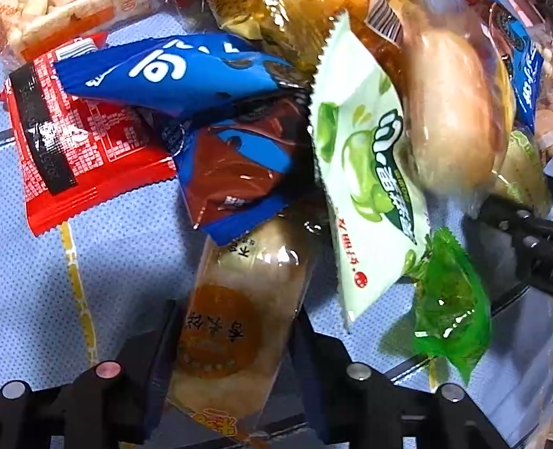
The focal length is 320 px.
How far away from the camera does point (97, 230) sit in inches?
7.99

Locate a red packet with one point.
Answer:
(75,149)

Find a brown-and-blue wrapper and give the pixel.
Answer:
(232,170)

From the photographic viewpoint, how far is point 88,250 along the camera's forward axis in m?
0.199

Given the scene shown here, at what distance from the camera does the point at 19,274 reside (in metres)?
0.176

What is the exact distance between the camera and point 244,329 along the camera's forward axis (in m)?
0.097

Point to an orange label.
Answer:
(232, 321)

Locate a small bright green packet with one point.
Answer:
[453,306]

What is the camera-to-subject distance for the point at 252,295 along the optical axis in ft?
0.321

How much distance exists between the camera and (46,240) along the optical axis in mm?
188

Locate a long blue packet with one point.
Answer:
(175, 70)
